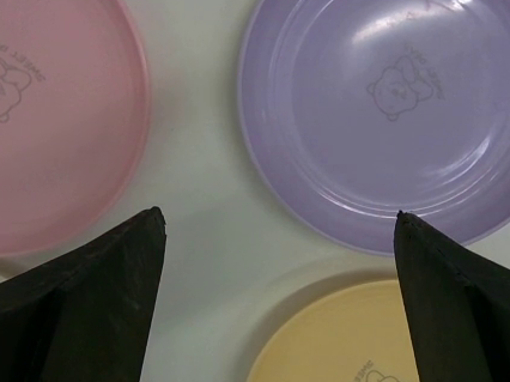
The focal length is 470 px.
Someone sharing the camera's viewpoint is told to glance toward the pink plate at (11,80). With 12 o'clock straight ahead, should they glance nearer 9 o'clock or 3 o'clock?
9 o'clock
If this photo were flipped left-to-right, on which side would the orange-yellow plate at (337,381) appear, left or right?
left
